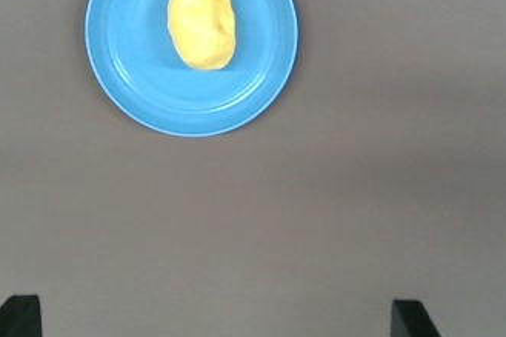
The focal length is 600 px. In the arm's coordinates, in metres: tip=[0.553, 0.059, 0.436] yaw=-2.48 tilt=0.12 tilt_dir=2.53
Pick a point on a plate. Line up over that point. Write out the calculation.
Plate: at (173, 97)
Where the gripper would land: (229, 62)
Offset right in the picture ≈ -0.057 m
Offset up in the picture ≈ -0.039 m
Picture right, in the arm's axes = (cos(yaw), sin(yaw)) = (cos(-2.48), sin(-2.48)) = (-0.789, -0.614)
Picture up, in the arm's axes = (-sin(yaw), cos(yaw)) = (0.614, -0.789)
Move = offset right · picture right + offset up · picture up = -0.057 · (-0.789, -0.614) + (-0.039) · (0.614, -0.789) = (0.021, 0.066) m
Goal = tip + move = (0.553, 0.059) + (0.021, 0.066) = (0.574, 0.125) m
Length of the move = √(0.021² + 0.066²) = 0.069 m
Lined up before moving (within 0.02 m)? 0.069 ≥ 0.02, so no
